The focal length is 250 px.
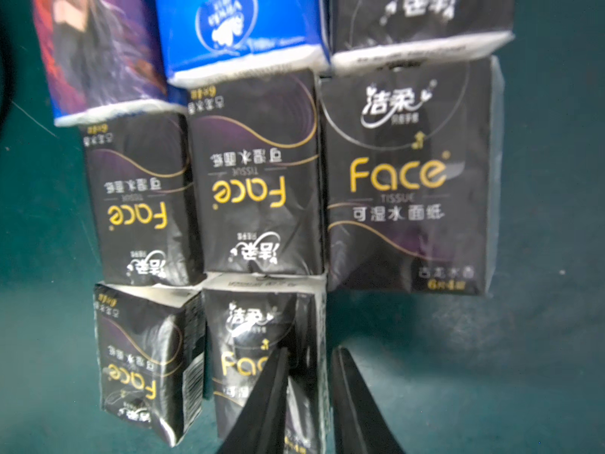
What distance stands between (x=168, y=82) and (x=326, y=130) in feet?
0.189

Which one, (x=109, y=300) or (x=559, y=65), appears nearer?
(x=559, y=65)

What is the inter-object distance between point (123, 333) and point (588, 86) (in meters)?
0.189

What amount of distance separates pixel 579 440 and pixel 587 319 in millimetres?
45

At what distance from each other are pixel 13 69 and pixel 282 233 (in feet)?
0.556

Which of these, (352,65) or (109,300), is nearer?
(352,65)

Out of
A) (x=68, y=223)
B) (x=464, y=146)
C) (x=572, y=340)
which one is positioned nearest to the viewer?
(x=464, y=146)

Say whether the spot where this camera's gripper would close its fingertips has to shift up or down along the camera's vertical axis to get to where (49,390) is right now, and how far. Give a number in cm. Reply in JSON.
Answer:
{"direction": "down", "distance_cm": 5.1}

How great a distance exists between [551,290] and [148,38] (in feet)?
0.527

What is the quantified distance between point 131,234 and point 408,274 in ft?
0.341

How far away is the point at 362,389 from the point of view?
0.223 ft

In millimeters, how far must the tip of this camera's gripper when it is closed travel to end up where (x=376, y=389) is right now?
40

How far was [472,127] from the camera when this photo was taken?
70 millimetres

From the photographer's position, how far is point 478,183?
7.2cm

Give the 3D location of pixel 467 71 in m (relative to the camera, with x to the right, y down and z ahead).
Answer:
(0.044, -0.039, 0.069)

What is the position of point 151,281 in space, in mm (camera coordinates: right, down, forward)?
(-61, 20, 101)

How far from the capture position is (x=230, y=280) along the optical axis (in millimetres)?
94

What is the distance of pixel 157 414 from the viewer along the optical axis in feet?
0.348

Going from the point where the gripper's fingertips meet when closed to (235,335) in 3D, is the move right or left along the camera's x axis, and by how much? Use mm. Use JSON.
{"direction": "left", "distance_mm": 23}

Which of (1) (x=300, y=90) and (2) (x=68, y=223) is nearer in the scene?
(1) (x=300, y=90)

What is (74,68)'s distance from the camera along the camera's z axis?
3.46 inches

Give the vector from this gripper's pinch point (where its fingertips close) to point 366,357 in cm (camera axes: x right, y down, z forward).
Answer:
(2.9, 0.2, 1.5)

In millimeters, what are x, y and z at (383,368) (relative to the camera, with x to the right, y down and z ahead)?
(34, 56, 109)

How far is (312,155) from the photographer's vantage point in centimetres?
8.2

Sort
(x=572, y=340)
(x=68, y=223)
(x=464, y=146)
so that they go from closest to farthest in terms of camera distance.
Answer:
(x=464, y=146), (x=572, y=340), (x=68, y=223)

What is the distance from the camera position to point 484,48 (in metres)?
0.070

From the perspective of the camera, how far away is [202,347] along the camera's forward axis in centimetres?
11.5
